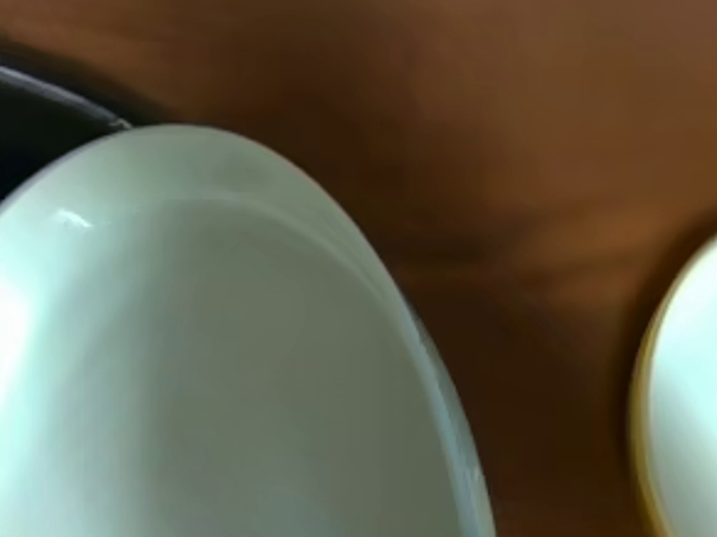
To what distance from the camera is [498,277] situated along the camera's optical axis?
1.015ft

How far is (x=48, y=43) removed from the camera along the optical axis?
0.282 m

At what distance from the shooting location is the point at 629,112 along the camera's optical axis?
35.1 centimetres

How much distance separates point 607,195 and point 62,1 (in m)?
0.217

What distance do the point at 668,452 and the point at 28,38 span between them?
27.7 centimetres

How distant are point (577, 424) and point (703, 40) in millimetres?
205

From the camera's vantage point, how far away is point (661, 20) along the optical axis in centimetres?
37.1

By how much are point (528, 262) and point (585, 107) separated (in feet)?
0.261

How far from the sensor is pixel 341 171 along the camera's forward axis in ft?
0.988

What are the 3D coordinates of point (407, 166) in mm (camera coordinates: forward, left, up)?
(310, -20, 39)

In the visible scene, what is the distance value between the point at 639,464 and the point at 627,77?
17.4 cm

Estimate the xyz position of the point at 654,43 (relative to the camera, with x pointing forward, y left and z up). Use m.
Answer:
(0.367, -0.139, 0.106)

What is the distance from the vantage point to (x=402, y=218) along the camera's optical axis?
30.4 centimetres

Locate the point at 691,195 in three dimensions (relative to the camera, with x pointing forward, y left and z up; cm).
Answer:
(35.0, -15.2, 3.4)

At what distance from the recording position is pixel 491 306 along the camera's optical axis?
0.306m

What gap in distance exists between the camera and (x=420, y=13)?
12.99 inches

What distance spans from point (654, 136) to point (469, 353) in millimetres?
141

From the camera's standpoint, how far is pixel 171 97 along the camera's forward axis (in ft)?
0.949
